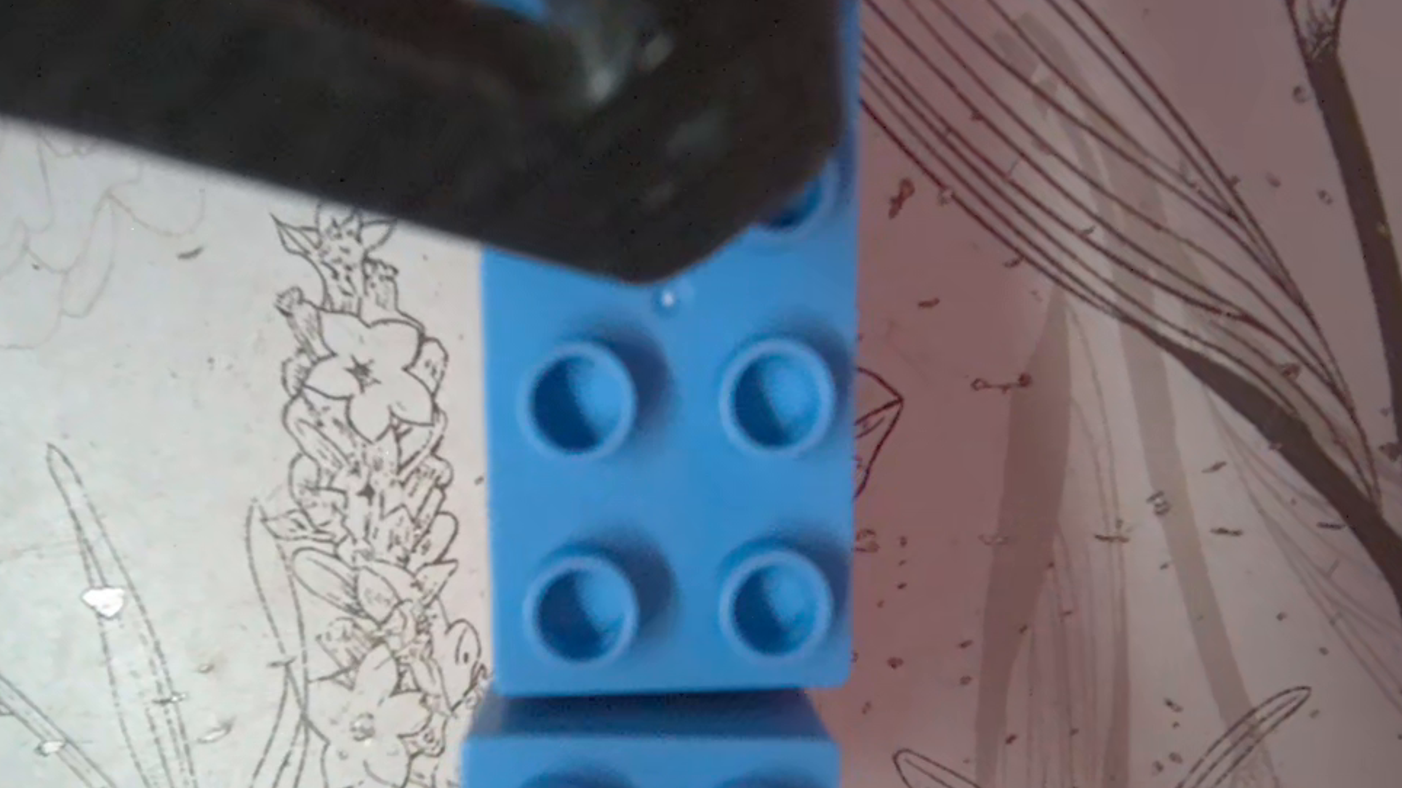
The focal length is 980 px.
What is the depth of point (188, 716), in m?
0.161
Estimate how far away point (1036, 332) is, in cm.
16.1
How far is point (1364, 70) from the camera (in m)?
0.160
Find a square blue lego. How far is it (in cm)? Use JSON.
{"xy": [669, 394], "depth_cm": 7.9}
